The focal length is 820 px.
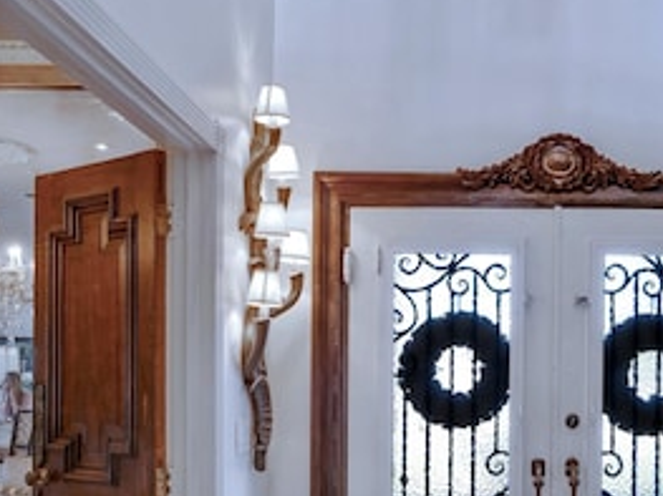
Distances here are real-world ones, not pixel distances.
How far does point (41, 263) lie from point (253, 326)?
77cm

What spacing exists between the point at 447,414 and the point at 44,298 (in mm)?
1653

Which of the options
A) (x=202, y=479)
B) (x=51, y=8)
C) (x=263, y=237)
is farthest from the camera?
(x=263, y=237)

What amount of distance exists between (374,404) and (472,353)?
0.46 metres

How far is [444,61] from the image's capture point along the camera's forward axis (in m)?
3.62

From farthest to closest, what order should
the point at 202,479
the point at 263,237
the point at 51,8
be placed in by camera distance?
the point at 263,237 → the point at 202,479 → the point at 51,8

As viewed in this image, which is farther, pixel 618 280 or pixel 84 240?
pixel 618 280

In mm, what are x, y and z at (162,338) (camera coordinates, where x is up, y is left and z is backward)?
(-294, 536, -2603)

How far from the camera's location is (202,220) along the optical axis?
2.68 m

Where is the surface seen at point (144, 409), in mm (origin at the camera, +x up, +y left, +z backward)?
(-515, 590, -2566)

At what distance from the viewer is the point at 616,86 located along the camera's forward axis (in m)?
3.56

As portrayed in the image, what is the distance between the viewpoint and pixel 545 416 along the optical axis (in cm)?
334

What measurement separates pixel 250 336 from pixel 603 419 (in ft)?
5.00

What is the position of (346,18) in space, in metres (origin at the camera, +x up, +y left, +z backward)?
(0.96, -0.07, -3.66)

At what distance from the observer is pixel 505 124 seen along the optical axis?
3.56 meters

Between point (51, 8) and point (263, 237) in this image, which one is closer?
point (51, 8)

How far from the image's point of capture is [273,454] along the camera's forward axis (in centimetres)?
338

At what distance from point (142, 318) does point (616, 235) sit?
1.99 m

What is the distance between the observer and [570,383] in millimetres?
3353

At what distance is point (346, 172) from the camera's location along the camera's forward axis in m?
3.53

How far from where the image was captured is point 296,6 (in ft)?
12.1

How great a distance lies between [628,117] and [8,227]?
285cm

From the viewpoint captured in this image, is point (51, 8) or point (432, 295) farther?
point (432, 295)
